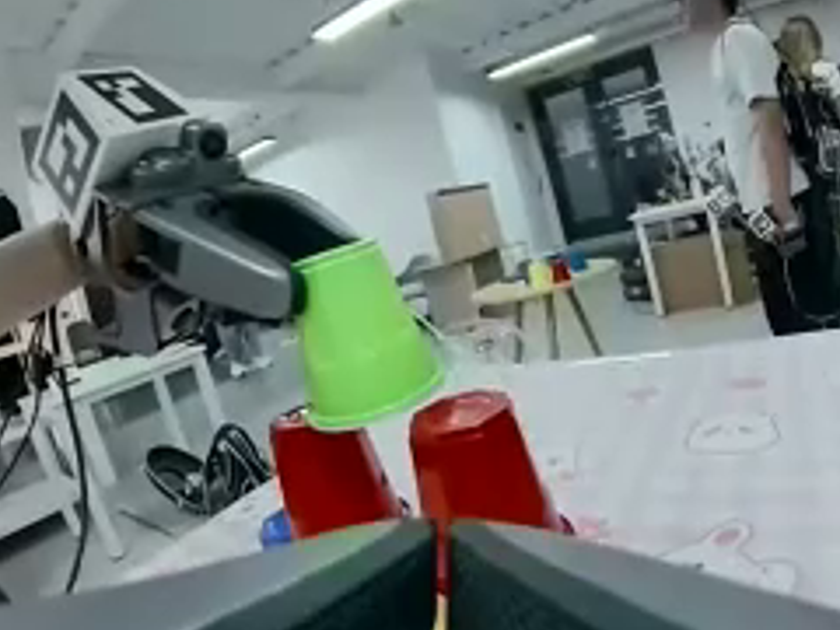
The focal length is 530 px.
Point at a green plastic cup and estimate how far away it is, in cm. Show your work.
Position in the image: (365, 355)
Opposite edges: (321, 252), (384, 416)
Size in pixels = √((384 - 321)² + (416 - 252)²) = 176 px
True size ≈ 7.8 cm
Depth = focal length × true size / size in pixels = 530 × 7.8 / 176 = 23.5 cm
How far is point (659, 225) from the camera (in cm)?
382.4
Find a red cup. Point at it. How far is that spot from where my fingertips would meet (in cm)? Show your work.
Where the fingertips would meet: at (411, 510), depth ≈ 10.7 cm
Red cup: at (334, 484), depth ≈ 26.6 cm
Ahead = object depth - fingertip depth = 26.6 - 10.7 = 15.9 cm
Right of the fingertips ≈ -5.1 cm
Down from the fingertips ≈ 6.6 cm
Total distance = √(ahead² + right² + down²) = √(15.9² + (-5.1)² + 6.6²) = 18.0 cm
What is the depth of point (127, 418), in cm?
361.3
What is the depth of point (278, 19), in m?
3.719
